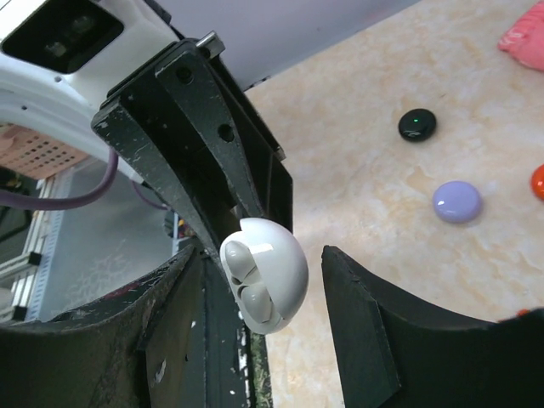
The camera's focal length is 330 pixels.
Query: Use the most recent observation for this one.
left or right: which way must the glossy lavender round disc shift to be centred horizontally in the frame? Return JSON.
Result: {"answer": "left"}
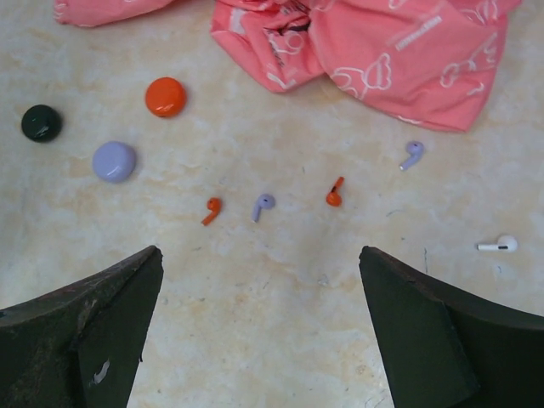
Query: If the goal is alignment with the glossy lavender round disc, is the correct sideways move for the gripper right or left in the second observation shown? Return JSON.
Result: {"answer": "left"}
